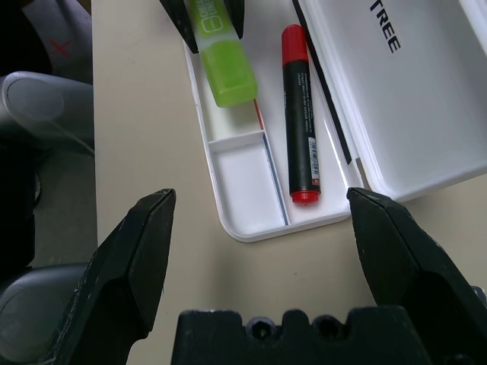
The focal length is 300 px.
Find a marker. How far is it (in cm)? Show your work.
Location: (305, 190)
Endpoints: (285, 115), (312, 113)
Apparent span = sqrt((312 - 285)^2 + (115 - 113)^2) = 27 px
True span: about 1.6 cm
Distance = focal length * true span / apparent span = 300 * 1.6 / 27 = 17.8 cm
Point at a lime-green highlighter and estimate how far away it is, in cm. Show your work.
Location: (229, 71)
Endpoints: (201, 56), (240, 43)
Apparent span = sqrt((240 - 201)^2 + (56 - 43)^2) = 41 px
True span: about 2.4 cm
Distance = focal length * true span / apparent span = 300 * 2.4 / 41 = 17.6 cm
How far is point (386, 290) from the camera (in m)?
0.090
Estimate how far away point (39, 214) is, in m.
1.018
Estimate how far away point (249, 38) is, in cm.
21.7
